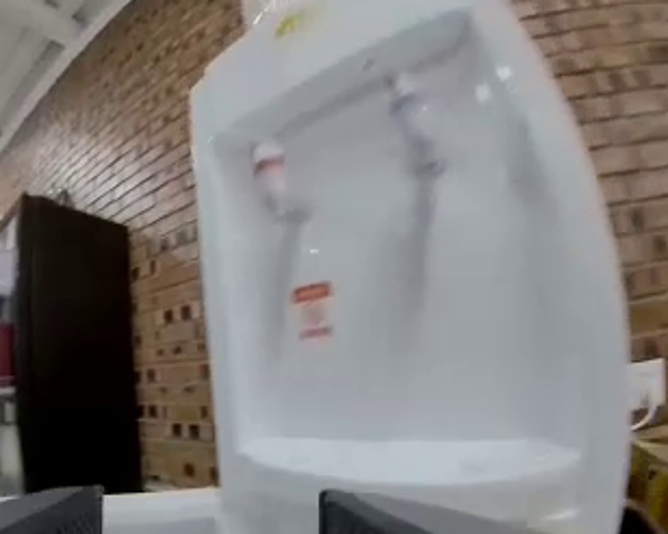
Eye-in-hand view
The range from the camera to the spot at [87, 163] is 120 cm.
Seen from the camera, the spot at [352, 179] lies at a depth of 26 cm.
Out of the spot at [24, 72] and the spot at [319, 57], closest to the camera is the spot at [319, 57].
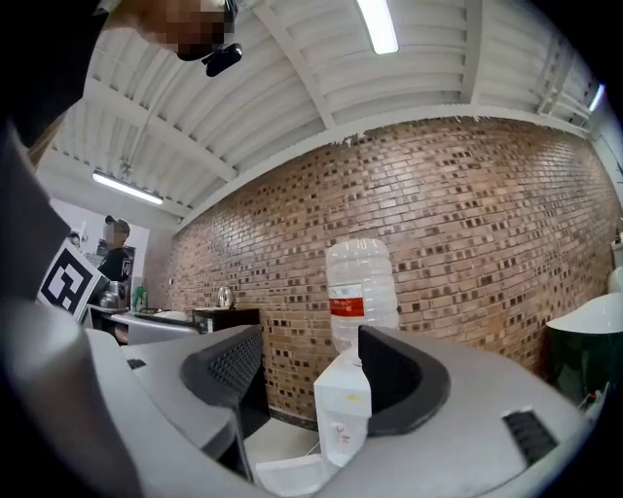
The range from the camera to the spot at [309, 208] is 114 cm.
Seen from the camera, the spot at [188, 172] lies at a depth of 167 cm.
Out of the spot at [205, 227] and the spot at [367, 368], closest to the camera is the spot at [367, 368].
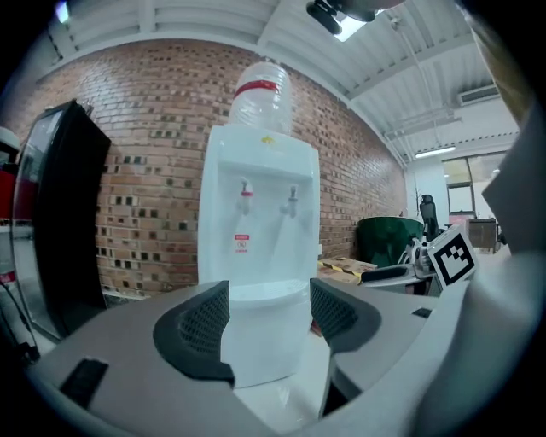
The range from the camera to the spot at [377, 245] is 104 cm.
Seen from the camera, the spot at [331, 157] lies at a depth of 117 cm.
